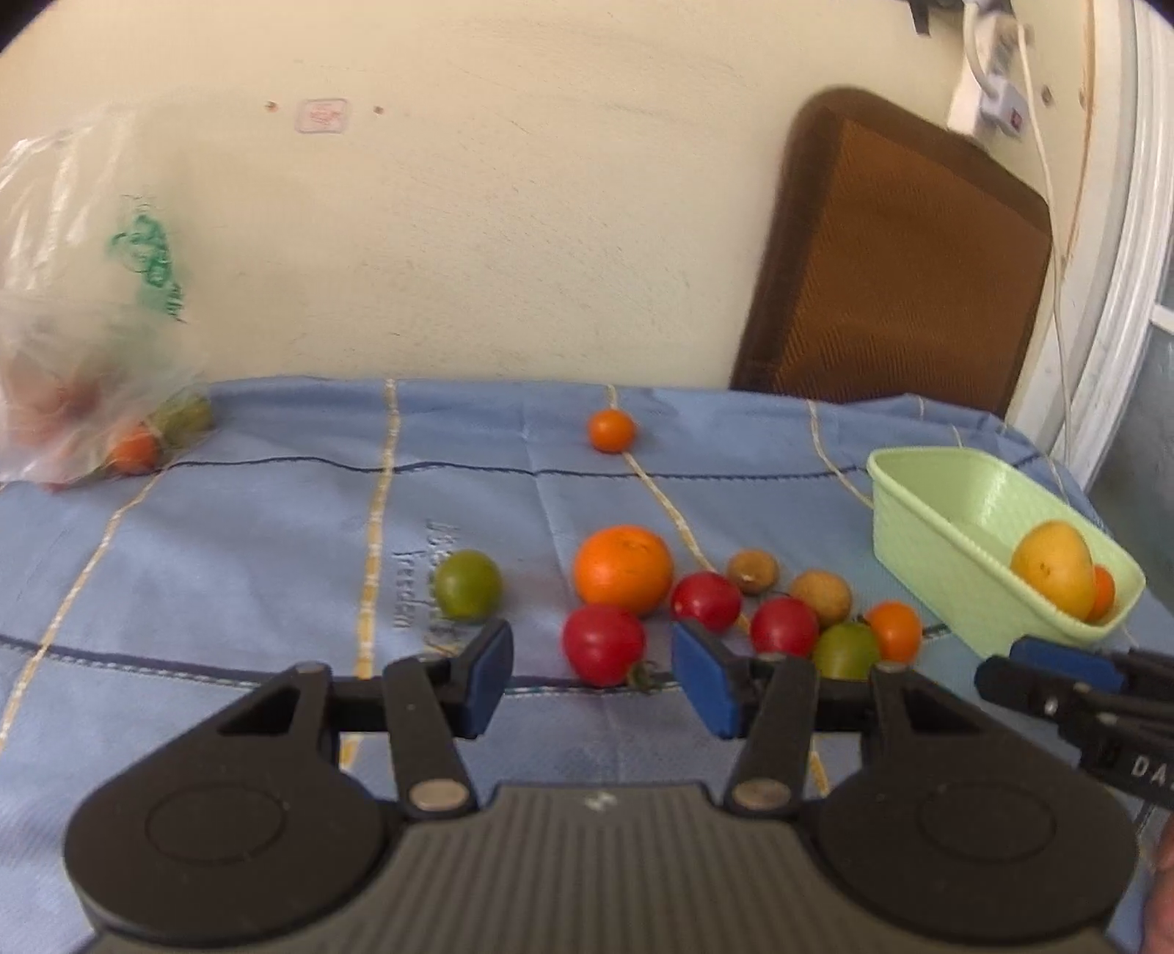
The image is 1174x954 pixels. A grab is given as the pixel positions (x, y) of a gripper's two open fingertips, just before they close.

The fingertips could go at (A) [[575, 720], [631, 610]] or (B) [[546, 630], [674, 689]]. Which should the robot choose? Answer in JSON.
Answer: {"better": "B", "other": "blocked"}

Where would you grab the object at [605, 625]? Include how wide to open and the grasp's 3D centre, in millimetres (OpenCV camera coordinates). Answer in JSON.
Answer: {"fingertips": [[517, 656], [686, 658]], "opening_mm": 64, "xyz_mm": [1, 56, 195]}

